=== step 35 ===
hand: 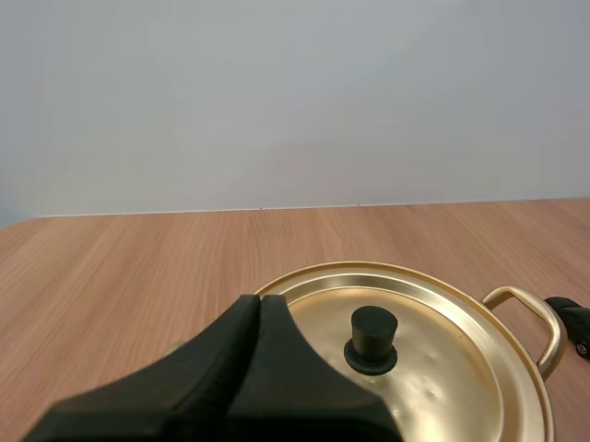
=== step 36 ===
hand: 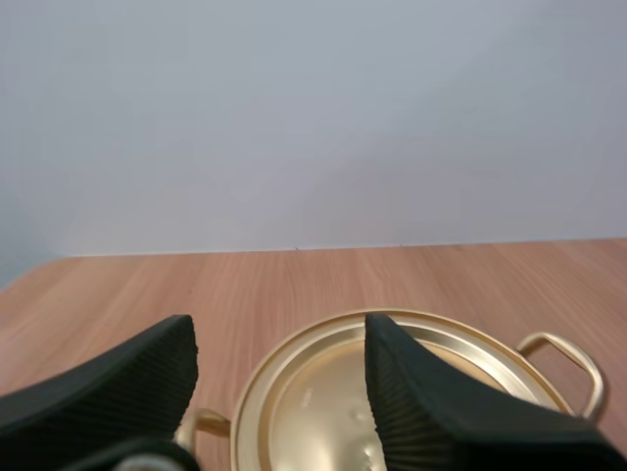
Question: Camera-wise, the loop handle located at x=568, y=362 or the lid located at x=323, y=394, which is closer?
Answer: The lid.

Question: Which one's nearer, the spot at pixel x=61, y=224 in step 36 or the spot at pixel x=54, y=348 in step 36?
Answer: The spot at pixel x=54, y=348 in step 36.

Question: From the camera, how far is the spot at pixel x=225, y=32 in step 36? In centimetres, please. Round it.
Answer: About 39cm.

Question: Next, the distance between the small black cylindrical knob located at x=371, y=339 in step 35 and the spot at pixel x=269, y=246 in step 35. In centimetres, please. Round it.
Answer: About 26cm.

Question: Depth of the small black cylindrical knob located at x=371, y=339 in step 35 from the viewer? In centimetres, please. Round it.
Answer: About 17cm.

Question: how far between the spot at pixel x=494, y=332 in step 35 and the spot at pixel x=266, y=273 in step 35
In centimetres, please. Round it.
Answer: About 23cm.

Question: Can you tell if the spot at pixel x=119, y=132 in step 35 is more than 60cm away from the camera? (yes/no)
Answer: No.

